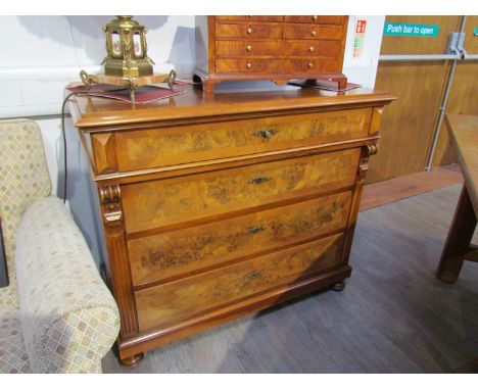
Please tell me the depth of the bottom drawer seen at (235,283) as seen from the camera. I need it in m. Tell me briefly. Answer: About 2.05m from the camera.
Checking: how far is the top drawer seen at (234,139) from my camera right now (m)? Tell me briefly. Answer: The top drawer seen at (234,139) sits about 1.74m away.
Is the brass lantern seen at (127,58)'s width under 0.2m? Answer: nope
For the log: distance between the bottom drawer seen at (235,283) and the walnut chest of drawers seen at (224,202) (m)? Tell me briefly. Answer: Roughly 0.38m in a straight line.
